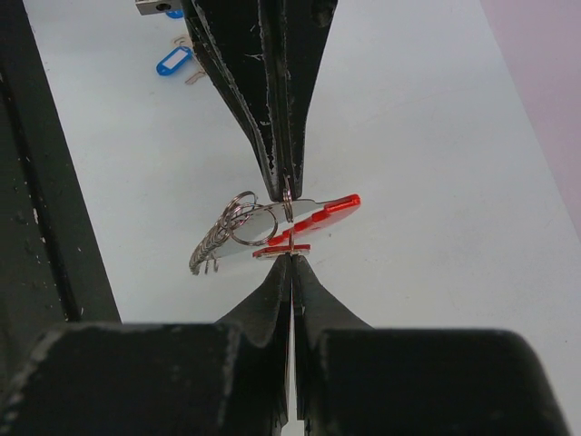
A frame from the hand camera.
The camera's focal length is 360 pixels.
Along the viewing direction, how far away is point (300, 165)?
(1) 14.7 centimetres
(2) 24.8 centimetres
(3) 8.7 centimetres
1
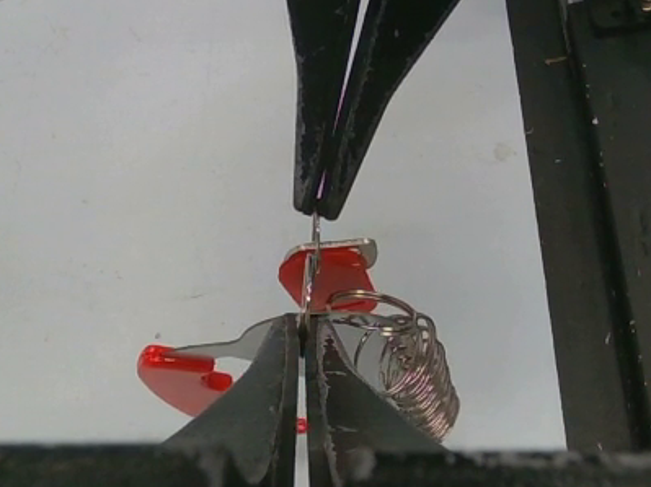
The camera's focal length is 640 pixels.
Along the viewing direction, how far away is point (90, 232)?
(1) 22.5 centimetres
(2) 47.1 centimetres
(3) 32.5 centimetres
2
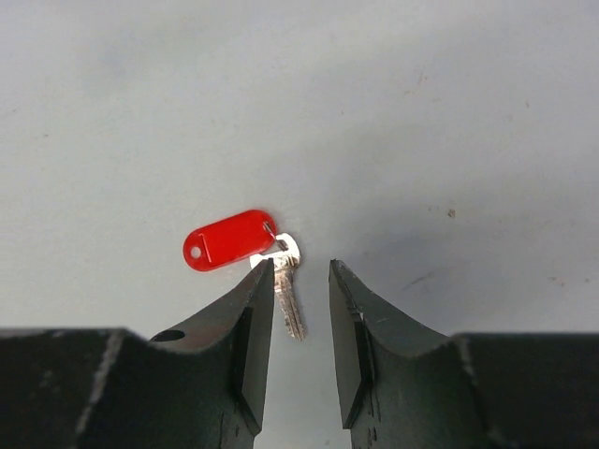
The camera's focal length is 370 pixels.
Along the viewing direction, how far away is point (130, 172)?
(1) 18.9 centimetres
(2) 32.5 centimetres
1
